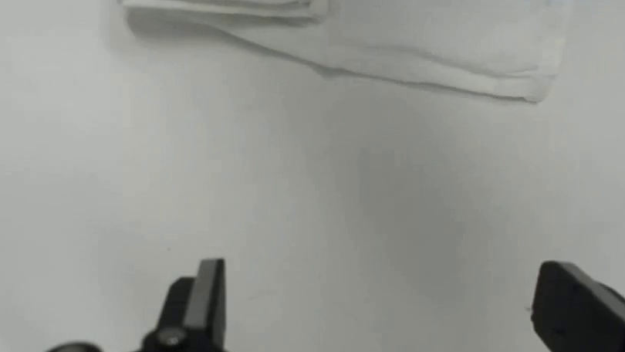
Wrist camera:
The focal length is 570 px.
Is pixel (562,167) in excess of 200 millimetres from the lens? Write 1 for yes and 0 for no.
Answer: 1
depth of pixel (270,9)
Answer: 340 millimetres
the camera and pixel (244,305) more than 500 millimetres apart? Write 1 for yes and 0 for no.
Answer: 0
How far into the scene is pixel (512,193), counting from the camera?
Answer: 371 millimetres
